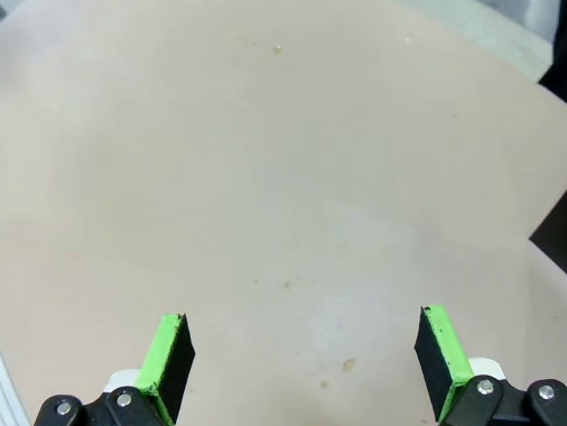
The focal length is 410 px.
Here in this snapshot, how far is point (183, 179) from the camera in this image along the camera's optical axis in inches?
15.16

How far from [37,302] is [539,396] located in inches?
17.42

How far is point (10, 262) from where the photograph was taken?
405 millimetres

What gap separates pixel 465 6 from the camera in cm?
150.9

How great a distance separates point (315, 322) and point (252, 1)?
15.59 inches

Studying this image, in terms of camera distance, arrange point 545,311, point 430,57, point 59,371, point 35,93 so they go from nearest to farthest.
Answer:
1. point 545,311
2. point 59,371
3. point 430,57
4. point 35,93

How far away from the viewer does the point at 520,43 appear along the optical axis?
4.489 feet

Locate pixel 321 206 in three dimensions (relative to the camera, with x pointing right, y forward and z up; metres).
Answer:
(0.031, 0.340, 0.005)

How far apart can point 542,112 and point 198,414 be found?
0.41 metres

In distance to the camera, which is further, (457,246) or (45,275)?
(45,275)

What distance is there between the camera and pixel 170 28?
1.612 ft

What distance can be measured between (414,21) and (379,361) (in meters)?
0.35

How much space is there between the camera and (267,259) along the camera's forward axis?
333mm

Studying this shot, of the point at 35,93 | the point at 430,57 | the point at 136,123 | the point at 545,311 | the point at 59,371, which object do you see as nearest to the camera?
the point at 545,311

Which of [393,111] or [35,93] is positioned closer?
[393,111]

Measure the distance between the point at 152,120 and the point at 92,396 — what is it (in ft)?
0.96

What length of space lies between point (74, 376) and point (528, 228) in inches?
16.66

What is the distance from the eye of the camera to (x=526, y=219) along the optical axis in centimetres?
29.3

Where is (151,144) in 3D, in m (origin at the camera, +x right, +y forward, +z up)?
(-0.140, 0.415, 0.073)

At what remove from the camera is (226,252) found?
0.34 metres

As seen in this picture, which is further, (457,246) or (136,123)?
(136,123)

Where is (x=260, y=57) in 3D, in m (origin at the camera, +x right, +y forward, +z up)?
(-0.025, 0.426, 0.170)

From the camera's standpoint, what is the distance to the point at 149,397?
9.3 centimetres
